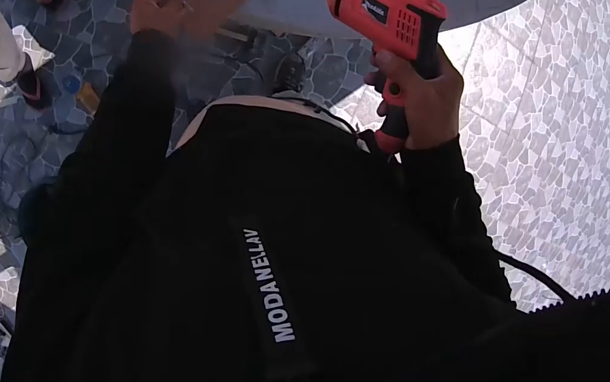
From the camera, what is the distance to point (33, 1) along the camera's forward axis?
3.197 ft

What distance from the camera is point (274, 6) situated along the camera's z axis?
1.867 feet

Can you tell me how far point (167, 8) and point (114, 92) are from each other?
0.145 meters

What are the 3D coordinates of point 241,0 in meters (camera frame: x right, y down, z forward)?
(-0.102, -0.310, 0.549)

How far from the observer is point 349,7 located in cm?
35.9

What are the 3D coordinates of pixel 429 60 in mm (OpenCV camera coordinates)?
(127, -127, 346)

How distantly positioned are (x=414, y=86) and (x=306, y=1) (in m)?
0.334

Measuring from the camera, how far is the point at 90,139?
1.254 ft

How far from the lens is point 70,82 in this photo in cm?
110.7

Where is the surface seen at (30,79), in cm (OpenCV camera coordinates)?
(-102.6, -37.9, 107.1)

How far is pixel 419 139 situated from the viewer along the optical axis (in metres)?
0.354

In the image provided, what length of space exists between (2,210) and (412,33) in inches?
63.52

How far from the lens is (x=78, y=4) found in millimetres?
1041

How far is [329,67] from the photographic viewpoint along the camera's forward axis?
133.4 centimetres

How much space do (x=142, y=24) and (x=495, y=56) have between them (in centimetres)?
159.9

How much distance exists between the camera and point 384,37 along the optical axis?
0.347 meters
